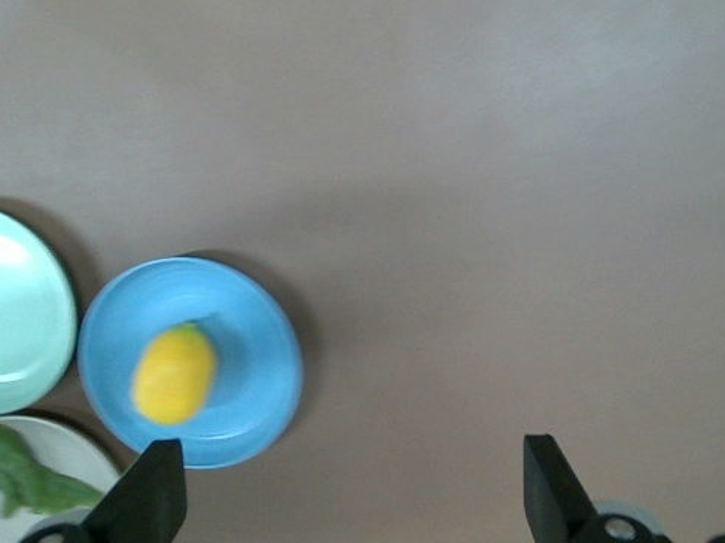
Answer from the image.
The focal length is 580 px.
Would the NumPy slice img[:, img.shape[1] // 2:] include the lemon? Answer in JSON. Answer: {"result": "no"}
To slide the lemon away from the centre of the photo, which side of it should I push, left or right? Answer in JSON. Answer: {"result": "right"}
